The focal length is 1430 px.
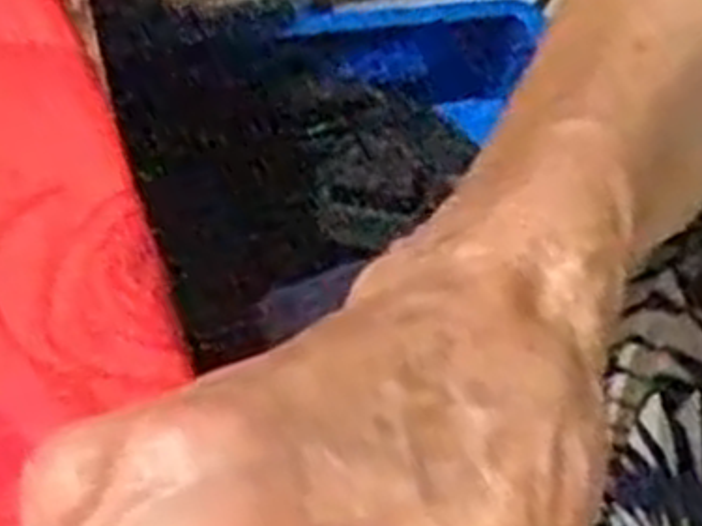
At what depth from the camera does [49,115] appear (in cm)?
34.6

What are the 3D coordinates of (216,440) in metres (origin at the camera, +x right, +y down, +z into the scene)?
(-0.017, 0.022, 0.182)

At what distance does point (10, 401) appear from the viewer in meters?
0.30

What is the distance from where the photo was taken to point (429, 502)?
19.4cm

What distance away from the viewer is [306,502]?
186mm

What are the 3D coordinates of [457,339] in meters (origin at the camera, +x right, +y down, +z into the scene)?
(0.016, 0.011, 0.214)

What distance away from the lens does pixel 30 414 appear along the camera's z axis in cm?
30.1

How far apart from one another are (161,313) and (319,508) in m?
0.14

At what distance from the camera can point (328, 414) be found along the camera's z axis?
19.7cm

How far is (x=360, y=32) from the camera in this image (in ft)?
2.37

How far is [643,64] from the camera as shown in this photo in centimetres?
30.4

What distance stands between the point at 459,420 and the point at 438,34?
1.795ft

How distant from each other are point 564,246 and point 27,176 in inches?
5.78

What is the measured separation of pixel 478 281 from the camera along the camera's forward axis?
230mm

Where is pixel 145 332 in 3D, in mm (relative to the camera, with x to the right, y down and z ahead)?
(-45, 15, 315)
